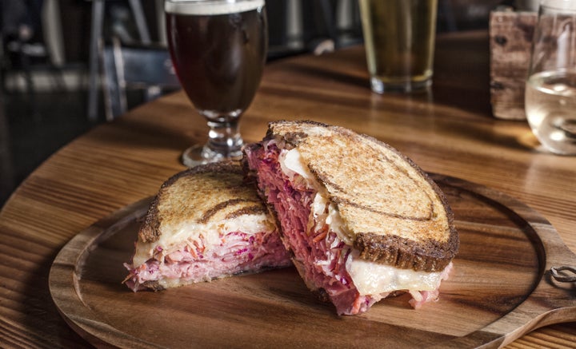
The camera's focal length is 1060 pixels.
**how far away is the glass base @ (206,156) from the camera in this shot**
About 94.6 cm.

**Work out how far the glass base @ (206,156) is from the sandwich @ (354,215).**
About 28.5 cm.

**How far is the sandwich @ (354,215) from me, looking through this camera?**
About 68.9 cm.

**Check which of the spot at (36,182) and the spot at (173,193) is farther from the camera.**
The spot at (36,182).

